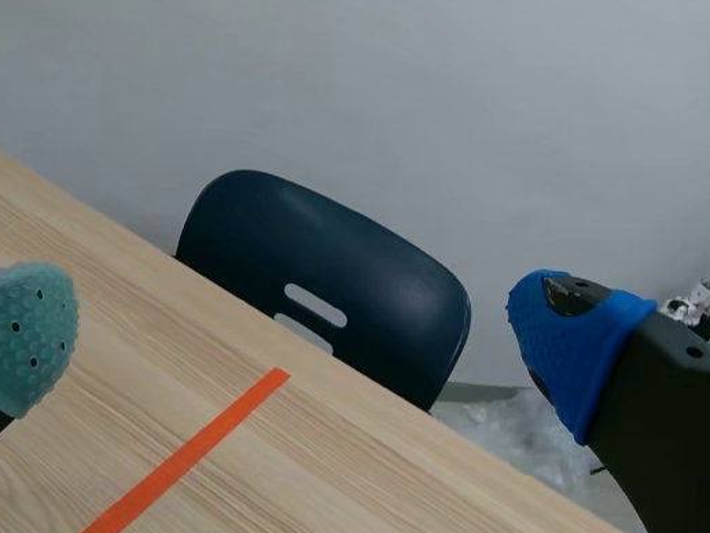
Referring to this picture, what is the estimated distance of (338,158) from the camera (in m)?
1.21

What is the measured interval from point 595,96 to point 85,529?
1296mm

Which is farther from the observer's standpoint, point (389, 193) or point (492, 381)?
point (492, 381)

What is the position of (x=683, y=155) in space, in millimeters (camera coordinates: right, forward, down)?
(850, 1397, -286)

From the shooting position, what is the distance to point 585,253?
4.955 ft

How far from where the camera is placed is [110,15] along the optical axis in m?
0.95

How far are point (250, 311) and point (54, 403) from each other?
0.779 ft

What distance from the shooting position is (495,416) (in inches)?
69.50

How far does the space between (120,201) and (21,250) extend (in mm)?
588

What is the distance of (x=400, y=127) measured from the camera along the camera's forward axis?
1.20m

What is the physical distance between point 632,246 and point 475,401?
0.69 metres

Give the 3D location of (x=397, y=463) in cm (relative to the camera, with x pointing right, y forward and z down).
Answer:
(4.1, 51.3, 18.9)

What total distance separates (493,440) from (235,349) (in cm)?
135.2

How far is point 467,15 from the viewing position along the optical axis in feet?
3.59

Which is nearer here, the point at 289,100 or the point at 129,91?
the point at 129,91

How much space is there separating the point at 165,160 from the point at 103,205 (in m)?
0.17

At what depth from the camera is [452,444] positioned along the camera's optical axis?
1.831 feet

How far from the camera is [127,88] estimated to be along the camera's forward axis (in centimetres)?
102.4

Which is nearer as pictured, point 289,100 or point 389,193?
point 289,100

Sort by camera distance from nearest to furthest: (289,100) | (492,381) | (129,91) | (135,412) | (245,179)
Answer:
1. (135,412)
2. (245,179)
3. (129,91)
4. (289,100)
5. (492,381)

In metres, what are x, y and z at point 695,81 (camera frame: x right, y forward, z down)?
(0.811, 1.285, -0.440)

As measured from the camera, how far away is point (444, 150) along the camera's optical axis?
125.3 centimetres

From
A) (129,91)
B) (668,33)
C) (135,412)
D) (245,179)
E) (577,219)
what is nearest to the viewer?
(135,412)
